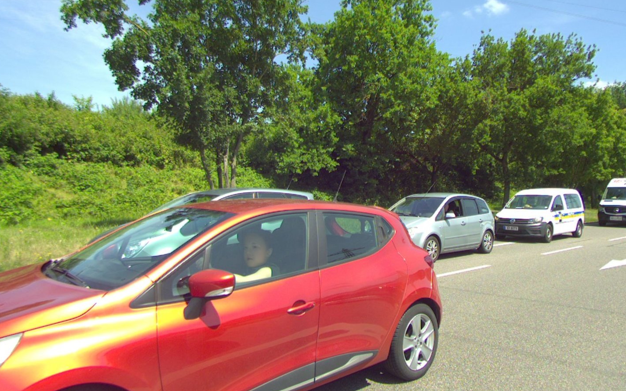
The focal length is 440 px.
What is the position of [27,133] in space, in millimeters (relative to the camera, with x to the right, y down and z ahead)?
(-12084, -2516, 18199)

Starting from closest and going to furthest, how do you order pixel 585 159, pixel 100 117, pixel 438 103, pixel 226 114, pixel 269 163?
pixel 226 114, pixel 100 117, pixel 438 103, pixel 269 163, pixel 585 159

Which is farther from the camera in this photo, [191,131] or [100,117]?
[100,117]

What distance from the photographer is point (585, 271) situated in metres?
8.75

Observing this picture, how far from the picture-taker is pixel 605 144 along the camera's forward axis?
29.9 metres

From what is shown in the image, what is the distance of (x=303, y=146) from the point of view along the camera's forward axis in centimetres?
2475

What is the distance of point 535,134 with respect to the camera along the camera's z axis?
25527 millimetres

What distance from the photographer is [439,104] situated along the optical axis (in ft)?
93.3

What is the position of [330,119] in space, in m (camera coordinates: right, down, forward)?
(0.96, -4.10, 24.42)

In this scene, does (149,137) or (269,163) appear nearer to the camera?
(149,137)

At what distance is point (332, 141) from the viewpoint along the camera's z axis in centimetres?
2618

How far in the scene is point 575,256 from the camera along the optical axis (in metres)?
10.8

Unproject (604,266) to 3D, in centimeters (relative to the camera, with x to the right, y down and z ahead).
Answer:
(617, 144, 939)

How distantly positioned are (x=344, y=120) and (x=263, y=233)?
25.8m

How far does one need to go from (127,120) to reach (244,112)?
12859mm

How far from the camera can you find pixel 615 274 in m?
8.46

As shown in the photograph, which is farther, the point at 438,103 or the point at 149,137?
the point at 438,103

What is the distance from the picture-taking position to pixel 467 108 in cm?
2358

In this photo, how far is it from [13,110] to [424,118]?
20.7 metres

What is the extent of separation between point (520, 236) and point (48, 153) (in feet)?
66.3

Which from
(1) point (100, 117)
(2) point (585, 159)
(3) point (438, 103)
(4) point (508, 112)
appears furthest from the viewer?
(2) point (585, 159)

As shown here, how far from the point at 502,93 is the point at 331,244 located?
22.0m

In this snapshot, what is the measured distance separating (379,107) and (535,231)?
50.7 ft
